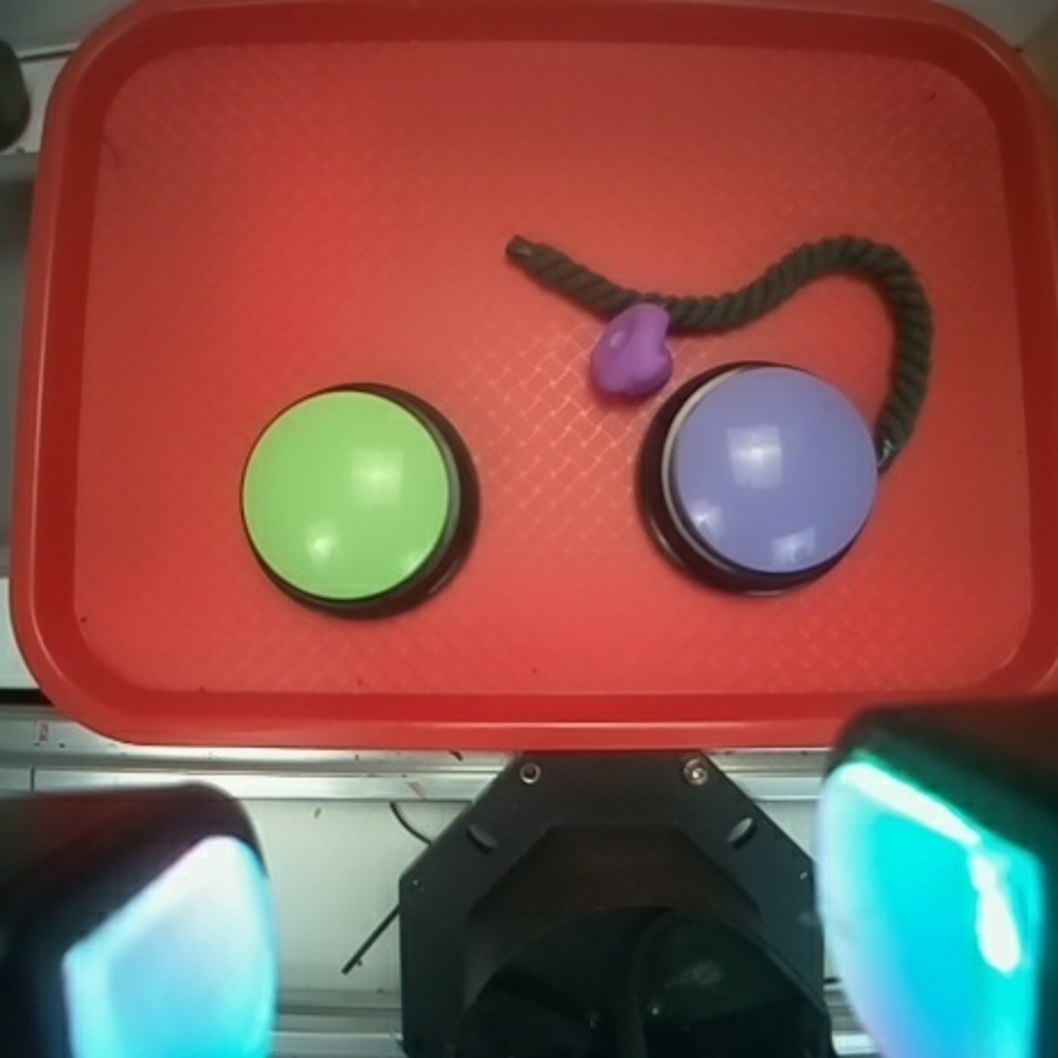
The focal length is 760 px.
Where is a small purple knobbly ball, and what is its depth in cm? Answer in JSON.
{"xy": [628, 359], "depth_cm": 26.1}
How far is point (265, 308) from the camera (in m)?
0.287
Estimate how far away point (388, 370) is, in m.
0.286
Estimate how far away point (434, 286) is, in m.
0.288
